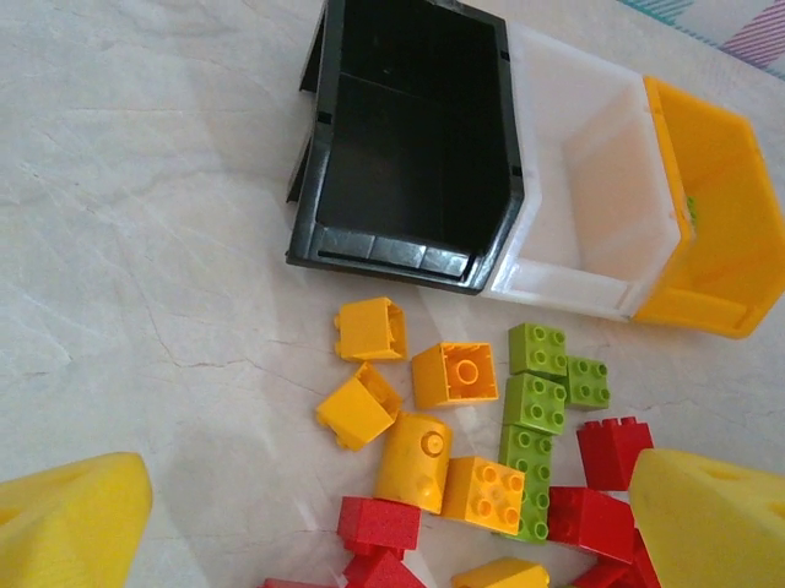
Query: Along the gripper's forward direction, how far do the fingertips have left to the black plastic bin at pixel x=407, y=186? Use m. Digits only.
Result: 0.269
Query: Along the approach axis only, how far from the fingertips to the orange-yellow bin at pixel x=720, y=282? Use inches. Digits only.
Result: 11.4
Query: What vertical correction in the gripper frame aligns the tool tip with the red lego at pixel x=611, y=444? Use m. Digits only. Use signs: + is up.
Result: -0.142
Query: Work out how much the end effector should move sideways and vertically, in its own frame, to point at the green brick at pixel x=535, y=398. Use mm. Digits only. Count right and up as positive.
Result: 92, -115
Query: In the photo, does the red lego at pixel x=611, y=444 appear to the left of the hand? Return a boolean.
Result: False
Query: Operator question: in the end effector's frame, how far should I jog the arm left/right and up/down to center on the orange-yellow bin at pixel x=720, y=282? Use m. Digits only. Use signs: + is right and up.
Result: 0.276, -0.090
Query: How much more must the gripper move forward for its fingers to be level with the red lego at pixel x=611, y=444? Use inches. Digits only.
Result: 6.3
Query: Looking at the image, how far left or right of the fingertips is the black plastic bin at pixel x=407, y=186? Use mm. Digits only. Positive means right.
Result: 16
